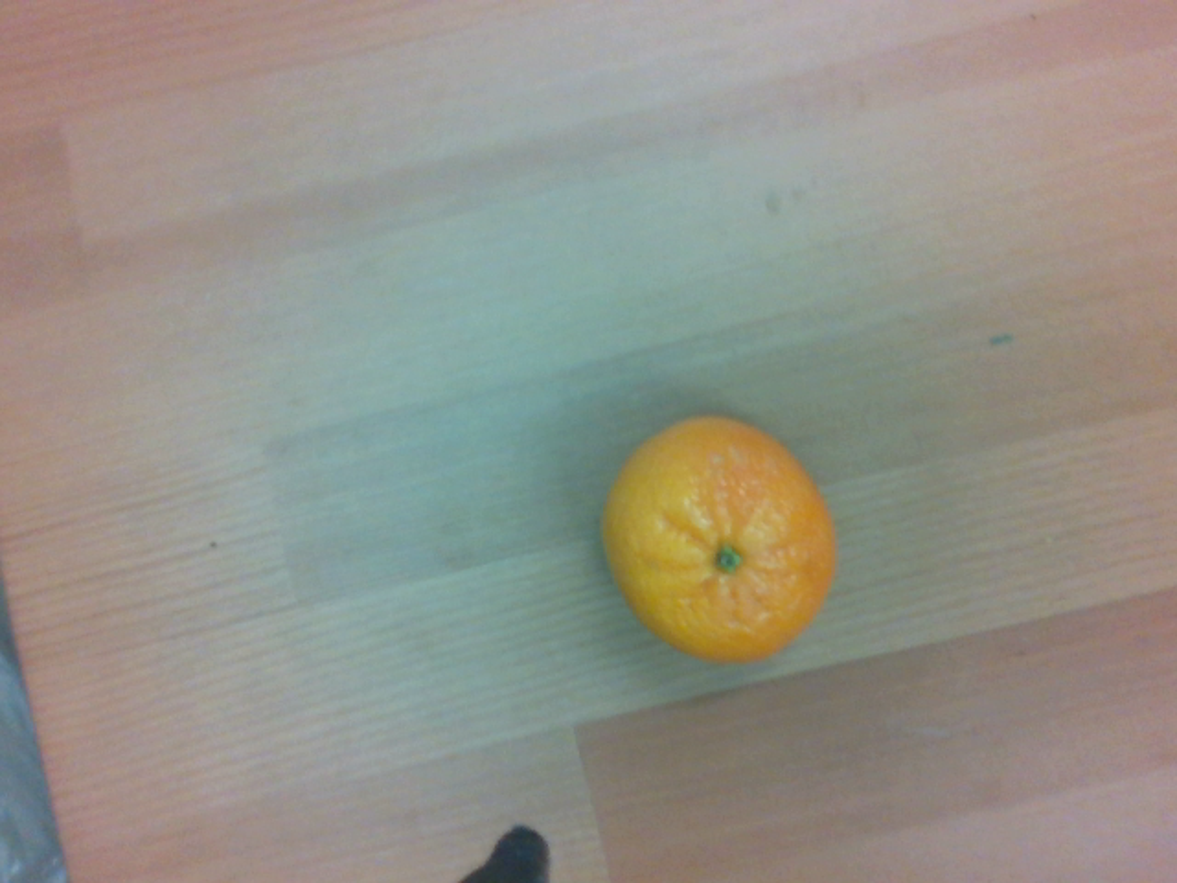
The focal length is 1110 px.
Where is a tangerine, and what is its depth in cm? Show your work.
Position in the image: (719, 538)
Edge pixels: (632, 454), (805, 627)
Apparent size = sqrt((805 - 632)**2 + (627 - 454)**2) = 245 px
True size ~ 4.9 cm
Depth = focal length * true size / apparent size = 1110 * 4.9 / 245 = 22.2 cm
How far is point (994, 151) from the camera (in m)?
0.253
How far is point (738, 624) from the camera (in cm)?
21.9
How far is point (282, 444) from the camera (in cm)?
24.7
